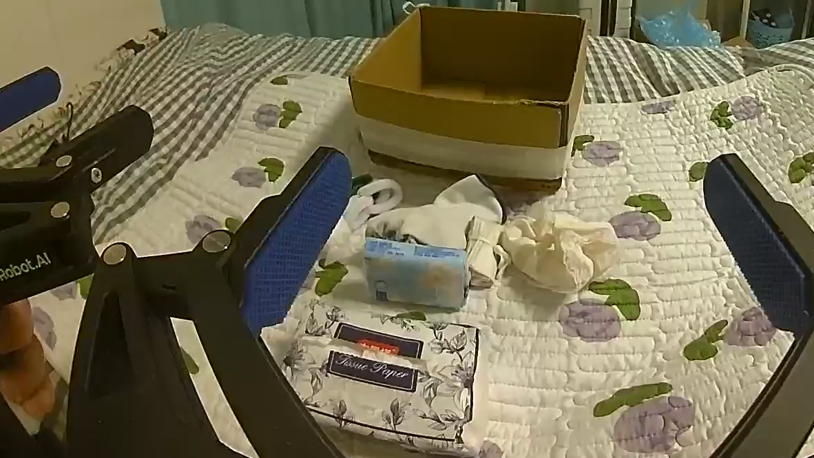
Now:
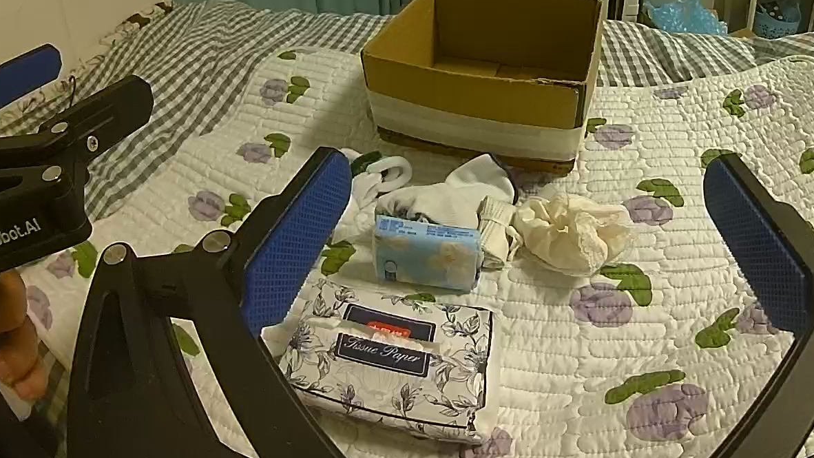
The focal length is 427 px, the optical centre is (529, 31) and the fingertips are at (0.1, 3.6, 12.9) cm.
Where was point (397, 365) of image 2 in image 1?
[387, 381]
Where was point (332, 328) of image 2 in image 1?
[324, 346]
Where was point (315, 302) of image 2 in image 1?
[308, 321]
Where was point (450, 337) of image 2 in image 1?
[437, 353]
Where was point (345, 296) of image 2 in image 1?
[336, 315]
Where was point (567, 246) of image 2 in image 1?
[554, 264]
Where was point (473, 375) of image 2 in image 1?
[460, 389]
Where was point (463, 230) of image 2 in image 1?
[450, 250]
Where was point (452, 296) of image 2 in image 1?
[443, 314]
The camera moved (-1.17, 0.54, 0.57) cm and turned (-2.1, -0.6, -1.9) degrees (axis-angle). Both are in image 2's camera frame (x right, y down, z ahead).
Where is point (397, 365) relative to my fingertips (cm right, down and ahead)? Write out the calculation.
Match in image 1: (387, 381)
Lens distortion: too large to triangulate
Depth by eye ≈ 15.9 cm
Right of the camera ≈ -6.7 cm
Down from the camera ≈ 17.0 cm
From the fingertips = (right, down, depth) - fingertips = (-6.7, 17.0, 15.9) - (0.1, 3.6, 12.9) = (-6.8, 13.4, 3.0) cm
If I closed now, would that point be between the fingertips? no
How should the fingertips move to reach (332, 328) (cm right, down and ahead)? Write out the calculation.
Match in image 1: (324, 346)
Lens distortion: too large to triangulate
Depth by eye ≈ 17.7 cm
Right of the camera ≈ -11.0 cm
Down from the camera ≈ 16.7 cm
From the fingertips = (right, down, depth) - fingertips = (-11.0, 16.7, 17.7) - (0.1, 3.6, 12.9) = (-11.1, 13.1, 4.8) cm
If I closed now, would that point be between the fingertips? no
